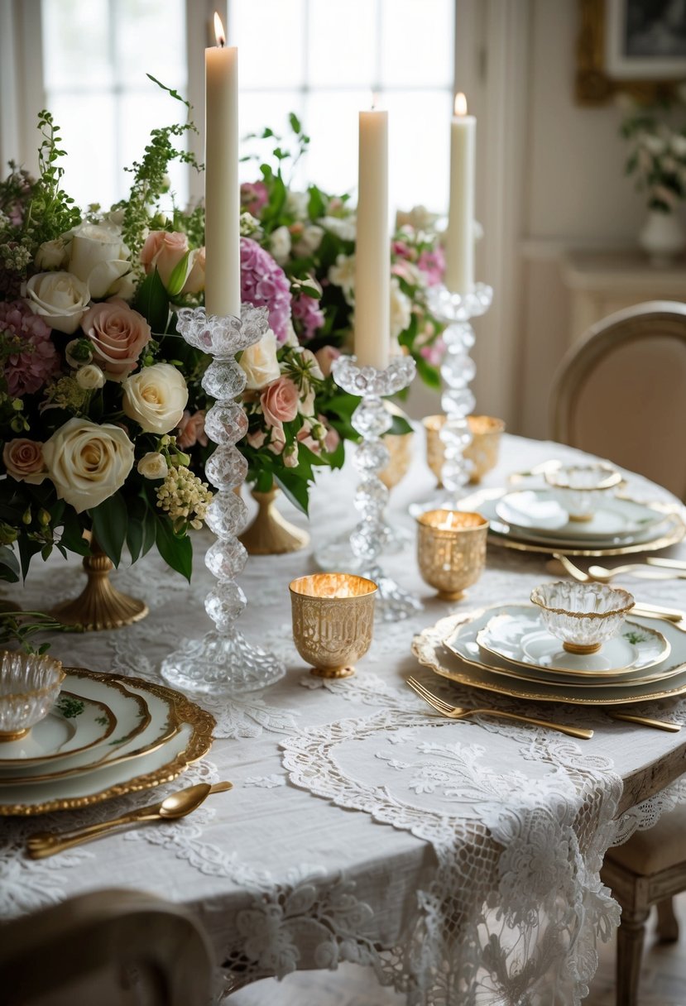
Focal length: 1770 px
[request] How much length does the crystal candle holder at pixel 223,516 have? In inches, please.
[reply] ~13.1 inches
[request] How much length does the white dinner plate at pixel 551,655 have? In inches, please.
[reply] ~6.6 inches
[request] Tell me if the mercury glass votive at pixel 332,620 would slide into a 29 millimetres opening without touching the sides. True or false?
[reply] false
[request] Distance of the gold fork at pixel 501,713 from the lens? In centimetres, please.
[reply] ~150.9 centimetres
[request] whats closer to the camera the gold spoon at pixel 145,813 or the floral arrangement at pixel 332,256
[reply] the gold spoon
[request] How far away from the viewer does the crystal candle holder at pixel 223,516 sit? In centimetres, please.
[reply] ~159.4 centimetres
